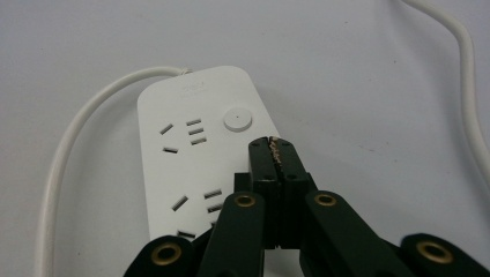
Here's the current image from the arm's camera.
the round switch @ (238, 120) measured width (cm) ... 1.4
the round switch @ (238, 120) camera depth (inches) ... 5.1
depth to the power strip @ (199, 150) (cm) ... 12.2
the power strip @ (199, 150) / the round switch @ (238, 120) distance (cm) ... 2.5
